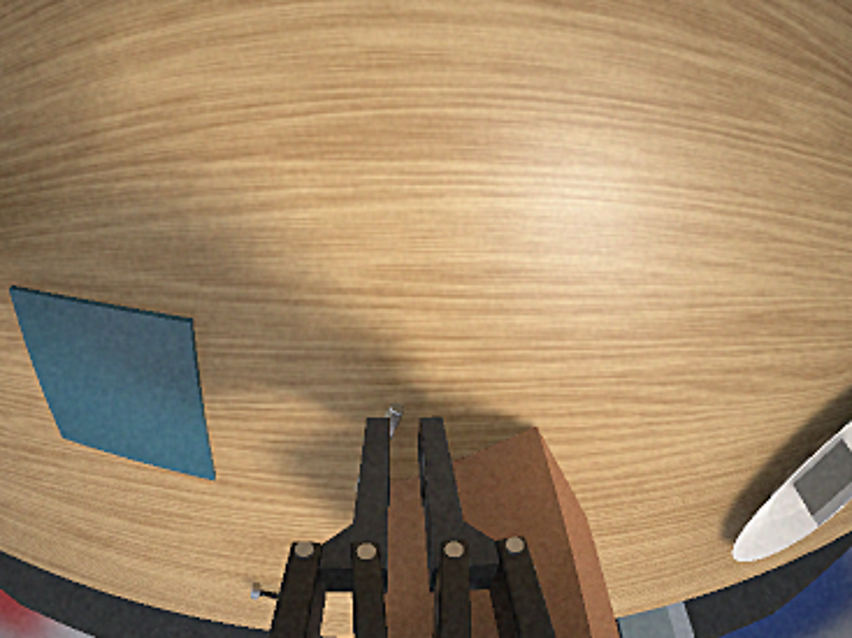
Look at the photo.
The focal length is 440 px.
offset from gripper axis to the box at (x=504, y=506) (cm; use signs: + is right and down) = +3.5, +1.8
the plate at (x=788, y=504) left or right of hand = right
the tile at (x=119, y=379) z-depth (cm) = 15.1
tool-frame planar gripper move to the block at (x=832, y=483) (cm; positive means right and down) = +27.6, +6.6
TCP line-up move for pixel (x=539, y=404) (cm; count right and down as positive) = +5.0, -0.3
